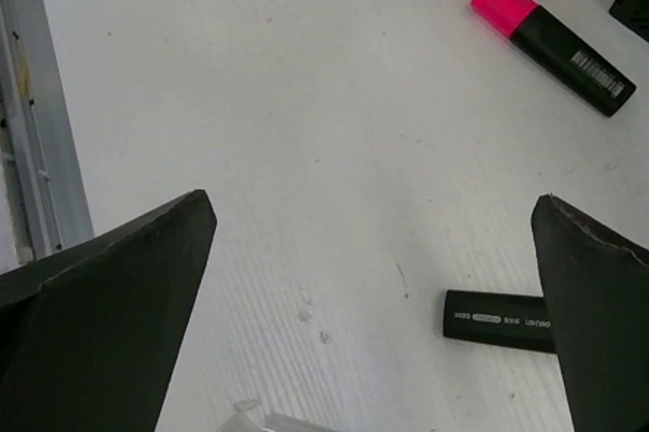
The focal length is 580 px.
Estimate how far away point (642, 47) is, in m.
0.335
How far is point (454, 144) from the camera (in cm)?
32.6
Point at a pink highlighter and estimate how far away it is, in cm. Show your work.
Location: (533, 30)
Opposite edges: (539, 62), (567, 28)
Size in the image = sqrt((567 - 539)^2 + (62 - 28)^2) = 44 px
Real size: about 2.5 cm
Depth = focal length * real size / size in the image = 580 * 2.5 / 44 = 33.0 cm
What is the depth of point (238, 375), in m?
0.298
